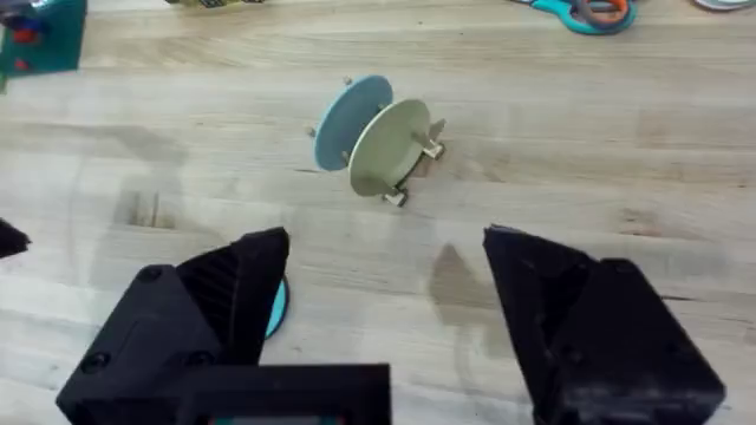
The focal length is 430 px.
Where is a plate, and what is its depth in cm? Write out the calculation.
Location: (369, 93)
Edge pixels: (318, 164), (381, 75)
Apparent span = √((381 - 318)² + (164 - 75)²) = 109 px
True span ≈ 10.7 cm
Depth = focal length × true span / apparent span = 430 × 10.7 / 109 = 42.2 cm
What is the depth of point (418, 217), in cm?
48.9
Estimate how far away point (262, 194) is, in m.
0.544
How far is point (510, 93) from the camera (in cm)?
48.6
